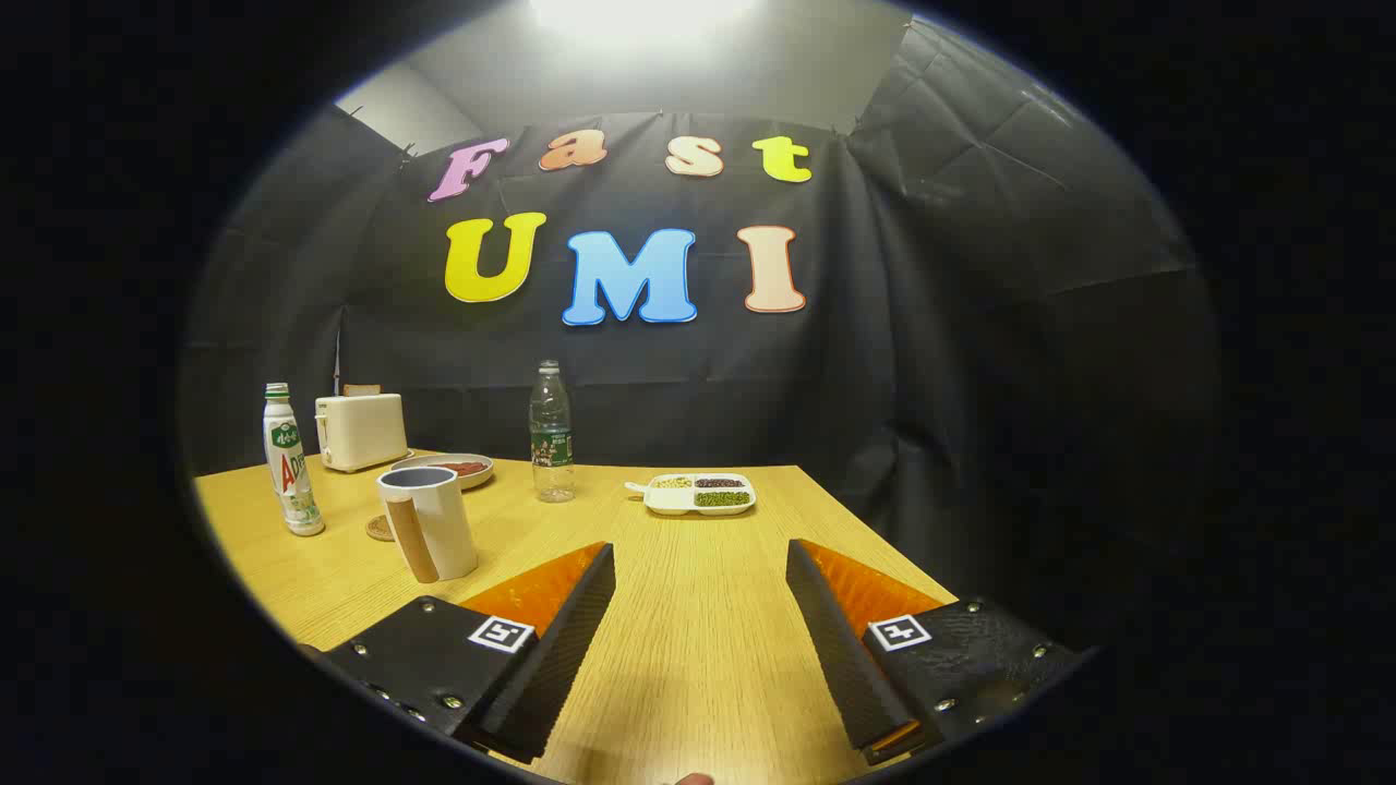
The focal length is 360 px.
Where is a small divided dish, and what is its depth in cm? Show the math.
Pixel: (666, 499)
Edges: (642, 494), (755, 494)
Size in the image = 755 - 642 = 113 px
Real size: about 15.0 cm
Distance from the camera = focal length * real size / size in the image = 360 * 15.0 / 113 = 47.8 cm
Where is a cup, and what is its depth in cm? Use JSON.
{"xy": [419, 488], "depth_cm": 20.2}
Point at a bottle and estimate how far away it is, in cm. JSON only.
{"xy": [550, 407], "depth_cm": 47.2}
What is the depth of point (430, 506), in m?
0.209
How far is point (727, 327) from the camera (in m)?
0.896
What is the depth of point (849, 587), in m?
0.102
